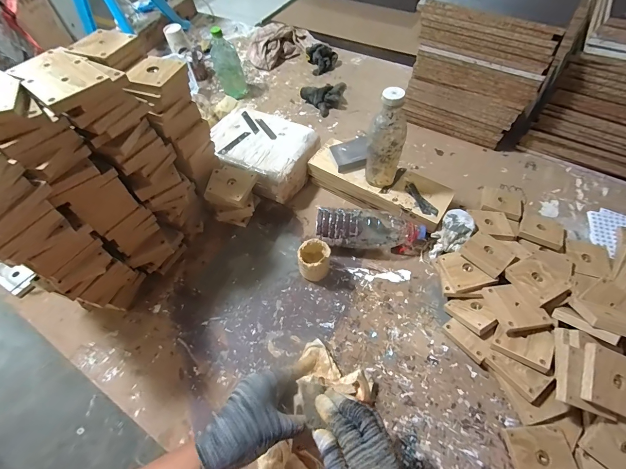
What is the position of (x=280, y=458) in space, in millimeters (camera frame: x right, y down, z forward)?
(-46, 313, 411)

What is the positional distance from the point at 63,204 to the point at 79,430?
1.26 m

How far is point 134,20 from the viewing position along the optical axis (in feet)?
3.86

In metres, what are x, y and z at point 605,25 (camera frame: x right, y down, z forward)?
(0.575, -0.411, 0.578)

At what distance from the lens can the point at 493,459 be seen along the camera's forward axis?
0.46m

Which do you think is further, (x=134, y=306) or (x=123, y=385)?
(x=134, y=306)

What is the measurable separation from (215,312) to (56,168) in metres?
0.35

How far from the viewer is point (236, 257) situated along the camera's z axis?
67.1 centimetres

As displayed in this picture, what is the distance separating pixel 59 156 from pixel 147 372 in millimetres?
376

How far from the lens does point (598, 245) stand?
657 mm

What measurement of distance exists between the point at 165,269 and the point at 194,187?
19.2cm

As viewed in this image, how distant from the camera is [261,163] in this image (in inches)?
27.46

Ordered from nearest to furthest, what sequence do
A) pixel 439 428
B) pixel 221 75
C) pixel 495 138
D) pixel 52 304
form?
pixel 439 428 < pixel 52 304 < pixel 495 138 < pixel 221 75

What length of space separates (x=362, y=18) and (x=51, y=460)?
10.214 ft

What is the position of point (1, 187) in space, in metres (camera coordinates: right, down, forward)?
(-0.357, -0.054, 0.336)

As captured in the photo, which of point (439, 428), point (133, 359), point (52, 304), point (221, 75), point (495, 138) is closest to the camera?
point (439, 428)

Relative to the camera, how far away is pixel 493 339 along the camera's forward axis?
520mm

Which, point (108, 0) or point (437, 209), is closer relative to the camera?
point (437, 209)

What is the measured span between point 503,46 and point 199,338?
0.87 metres

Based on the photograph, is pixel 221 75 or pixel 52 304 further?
pixel 221 75

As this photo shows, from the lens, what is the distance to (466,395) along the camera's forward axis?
0.51m

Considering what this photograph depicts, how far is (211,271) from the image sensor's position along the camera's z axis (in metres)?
0.65

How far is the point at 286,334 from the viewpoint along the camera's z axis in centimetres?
57.1
